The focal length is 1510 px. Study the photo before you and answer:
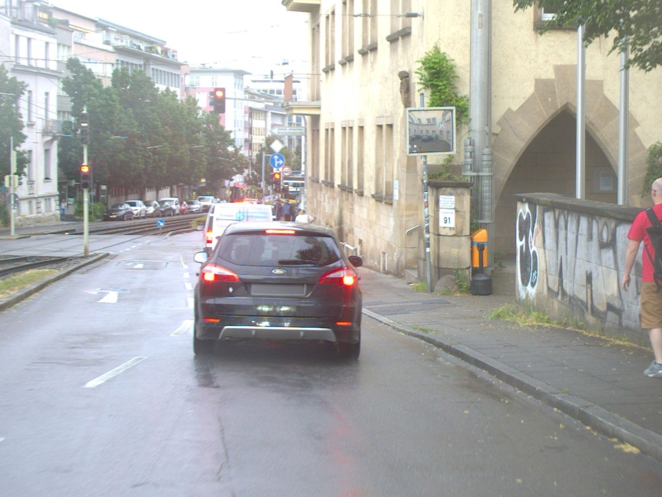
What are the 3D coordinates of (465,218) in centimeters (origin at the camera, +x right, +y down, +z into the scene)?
(258, -57, 2898)

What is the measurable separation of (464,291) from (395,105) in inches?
381

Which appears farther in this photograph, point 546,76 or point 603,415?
point 546,76

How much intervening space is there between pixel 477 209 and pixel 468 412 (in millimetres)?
15998

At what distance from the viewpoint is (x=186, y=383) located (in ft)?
47.7

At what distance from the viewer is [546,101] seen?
3104 cm

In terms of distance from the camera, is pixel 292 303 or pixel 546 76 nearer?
pixel 292 303

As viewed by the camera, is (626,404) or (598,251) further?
(598,251)

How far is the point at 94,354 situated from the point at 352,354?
3.71 m

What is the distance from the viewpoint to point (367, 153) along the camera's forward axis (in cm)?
4289

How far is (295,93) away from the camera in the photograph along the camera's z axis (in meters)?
59.1

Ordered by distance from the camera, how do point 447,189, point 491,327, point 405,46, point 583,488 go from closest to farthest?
point 583,488
point 491,327
point 447,189
point 405,46

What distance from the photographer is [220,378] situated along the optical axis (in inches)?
596

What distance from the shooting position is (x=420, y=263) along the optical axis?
34.3 m

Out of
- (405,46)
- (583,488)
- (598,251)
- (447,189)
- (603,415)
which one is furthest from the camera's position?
(405,46)

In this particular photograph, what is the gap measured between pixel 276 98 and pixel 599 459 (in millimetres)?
49083

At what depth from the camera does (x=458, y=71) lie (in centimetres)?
3049

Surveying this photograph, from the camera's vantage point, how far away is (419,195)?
34.1 m

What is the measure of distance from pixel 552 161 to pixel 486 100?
201 inches

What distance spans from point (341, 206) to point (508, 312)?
81.7 ft

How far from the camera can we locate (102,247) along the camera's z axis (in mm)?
52559

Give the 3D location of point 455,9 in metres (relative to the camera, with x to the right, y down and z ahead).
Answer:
(2.53, -4.82, 30.72)

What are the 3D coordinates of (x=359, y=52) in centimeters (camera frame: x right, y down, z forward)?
(88, -594, 4622)
